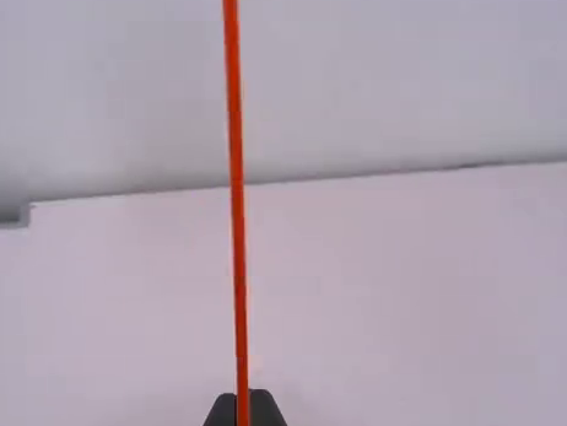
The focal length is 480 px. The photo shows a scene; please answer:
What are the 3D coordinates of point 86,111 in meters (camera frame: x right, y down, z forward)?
(-0.179, -0.092, 0.428)

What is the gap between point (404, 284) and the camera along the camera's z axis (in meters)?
0.48

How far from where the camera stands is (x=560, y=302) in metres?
0.51

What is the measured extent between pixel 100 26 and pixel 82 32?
0.58 inches

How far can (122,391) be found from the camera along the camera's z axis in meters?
0.36

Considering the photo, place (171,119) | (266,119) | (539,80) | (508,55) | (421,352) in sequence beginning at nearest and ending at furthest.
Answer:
(421,352) < (171,119) < (266,119) < (508,55) < (539,80)

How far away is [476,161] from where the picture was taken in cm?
66.5

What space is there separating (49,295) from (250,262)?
184mm

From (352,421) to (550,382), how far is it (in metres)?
0.20

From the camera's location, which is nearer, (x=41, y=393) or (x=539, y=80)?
(x=41, y=393)

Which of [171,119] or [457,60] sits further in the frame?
[457,60]

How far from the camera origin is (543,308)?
1.641 ft

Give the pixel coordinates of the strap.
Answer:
(235,188)

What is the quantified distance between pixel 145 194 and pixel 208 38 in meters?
0.17

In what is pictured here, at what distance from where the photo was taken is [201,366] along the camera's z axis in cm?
38.3

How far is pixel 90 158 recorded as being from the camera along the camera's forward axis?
46.7cm

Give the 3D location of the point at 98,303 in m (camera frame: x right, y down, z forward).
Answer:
(-0.160, 0.078, 0.401)

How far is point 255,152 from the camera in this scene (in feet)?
1.74
